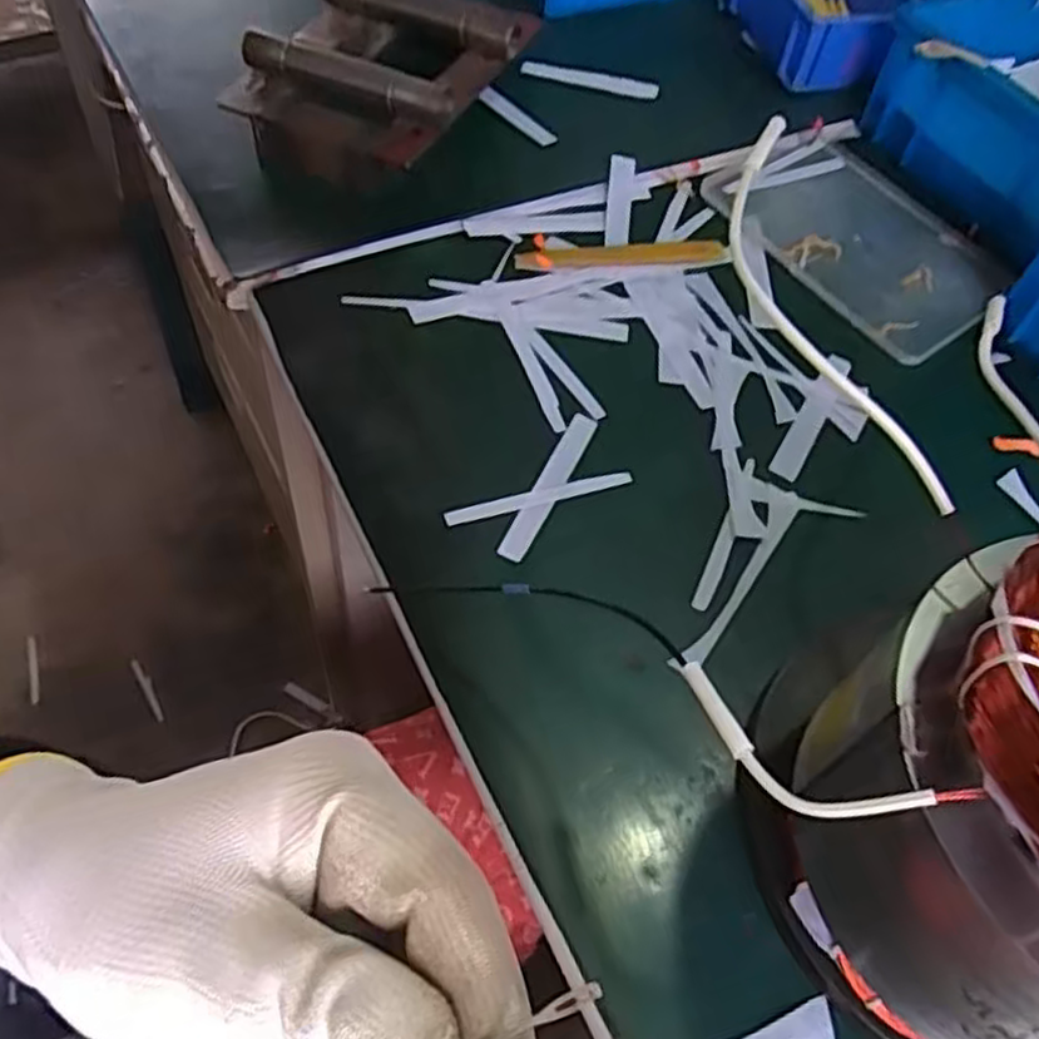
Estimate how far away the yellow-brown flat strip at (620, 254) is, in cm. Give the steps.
Edge pixels: (513, 261), (729, 253)
True size ≈ 13.1 cm
Size in the image = sqrt((729 - 513)^2 + (261 - 253)^2) = 216 px
Focal length ≈ 880 px
Depth = focal length * true size / size in the image = 880 * 13.1 / 216 = 53.4 cm
